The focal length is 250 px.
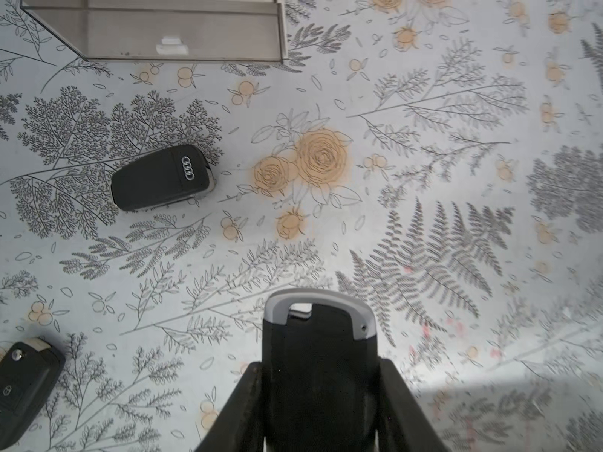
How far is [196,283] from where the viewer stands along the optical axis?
0.197 metres

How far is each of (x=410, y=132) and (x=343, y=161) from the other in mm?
60

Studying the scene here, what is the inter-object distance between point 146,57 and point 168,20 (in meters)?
0.045

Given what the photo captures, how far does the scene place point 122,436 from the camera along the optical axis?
0.629 ft

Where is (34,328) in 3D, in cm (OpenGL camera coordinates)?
(-19.2, -6.9, -19.5)

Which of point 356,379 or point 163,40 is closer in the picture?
point 356,379

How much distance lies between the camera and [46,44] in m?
0.205

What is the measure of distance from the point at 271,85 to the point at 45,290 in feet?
0.724

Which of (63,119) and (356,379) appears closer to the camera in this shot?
(356,379)

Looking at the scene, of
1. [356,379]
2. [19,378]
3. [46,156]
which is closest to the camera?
[356,379]

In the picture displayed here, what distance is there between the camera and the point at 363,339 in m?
0.085

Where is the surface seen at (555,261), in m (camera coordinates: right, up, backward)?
(0.213, -0.028, -0.200)

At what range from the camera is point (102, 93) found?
20.4 cm

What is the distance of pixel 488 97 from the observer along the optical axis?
0.206m

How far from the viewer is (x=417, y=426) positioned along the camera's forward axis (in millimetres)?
61

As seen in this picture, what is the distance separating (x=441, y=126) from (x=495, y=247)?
0.103 meters

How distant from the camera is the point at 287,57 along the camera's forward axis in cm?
20.4

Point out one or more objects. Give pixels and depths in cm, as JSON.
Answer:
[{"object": "key", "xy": [318, 344], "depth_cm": 8.5}]
